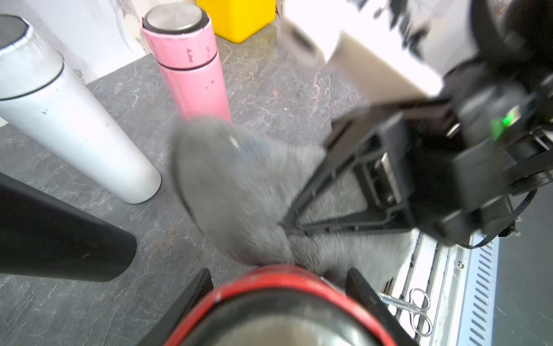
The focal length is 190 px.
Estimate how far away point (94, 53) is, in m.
0.447
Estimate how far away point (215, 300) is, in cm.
7.1
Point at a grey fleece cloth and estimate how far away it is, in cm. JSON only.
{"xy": [240, 176], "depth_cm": 11.1}
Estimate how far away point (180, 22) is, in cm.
17.6
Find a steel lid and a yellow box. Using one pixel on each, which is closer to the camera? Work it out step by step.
Steel lid: at (177, 17), depth ≈ 17.8 cm
Yellow box: at (239, 17), depth ≈ 52.1 cm
Depths: 17.8 < 52.1
Closer to the camera: steel lid
